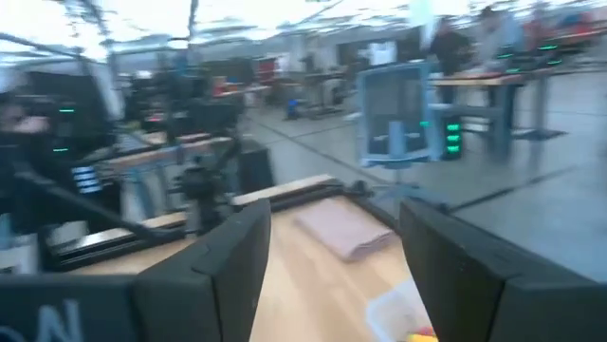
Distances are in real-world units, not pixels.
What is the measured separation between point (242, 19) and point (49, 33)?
7.758ft

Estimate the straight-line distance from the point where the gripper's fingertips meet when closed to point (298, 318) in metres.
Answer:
0.40

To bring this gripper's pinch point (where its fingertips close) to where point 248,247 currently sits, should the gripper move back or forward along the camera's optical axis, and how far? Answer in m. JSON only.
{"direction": "back", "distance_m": 0.024}

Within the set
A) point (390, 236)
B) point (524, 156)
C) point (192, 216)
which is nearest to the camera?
point (390, 236)

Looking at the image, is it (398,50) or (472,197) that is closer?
(472,197)

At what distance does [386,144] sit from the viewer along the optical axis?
223.7cm

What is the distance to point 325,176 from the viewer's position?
3.286ft

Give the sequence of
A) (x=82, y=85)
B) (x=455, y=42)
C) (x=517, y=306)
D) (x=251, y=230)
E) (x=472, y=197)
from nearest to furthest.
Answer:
(x=517, y=306) → (x=251, y=230) → (x=82, y=85) → (x=472, y=197) → (x=455, y=42)

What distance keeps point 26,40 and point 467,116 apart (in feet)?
14.87

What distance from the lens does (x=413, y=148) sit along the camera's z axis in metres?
2.20

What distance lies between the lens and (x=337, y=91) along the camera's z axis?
4.82 metres

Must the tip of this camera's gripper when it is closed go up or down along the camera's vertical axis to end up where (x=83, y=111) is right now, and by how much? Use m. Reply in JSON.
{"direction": "up", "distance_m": 0.394}

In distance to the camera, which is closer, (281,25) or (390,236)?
(390,236)

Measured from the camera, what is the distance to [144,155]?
1.92m

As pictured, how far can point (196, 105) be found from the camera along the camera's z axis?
0.61 meters

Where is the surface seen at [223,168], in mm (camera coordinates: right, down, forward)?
(-207, -4, 805)

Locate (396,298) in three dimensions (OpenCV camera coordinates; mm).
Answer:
(115, 156, 374)

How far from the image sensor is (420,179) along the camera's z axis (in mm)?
2954

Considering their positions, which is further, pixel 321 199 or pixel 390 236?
pixel 321 199

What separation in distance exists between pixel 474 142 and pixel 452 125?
0.49 meters

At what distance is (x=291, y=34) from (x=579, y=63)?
12.378ft

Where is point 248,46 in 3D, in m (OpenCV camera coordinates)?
(-0.813, -1.877, 4.651)

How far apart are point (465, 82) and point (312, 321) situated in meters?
3.36

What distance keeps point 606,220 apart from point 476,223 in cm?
74.9

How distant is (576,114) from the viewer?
389.9 centimetres

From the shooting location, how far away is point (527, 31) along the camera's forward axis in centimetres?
334.6

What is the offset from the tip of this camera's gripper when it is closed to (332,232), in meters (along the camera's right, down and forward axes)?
(0.053, 0.113, 0.548)
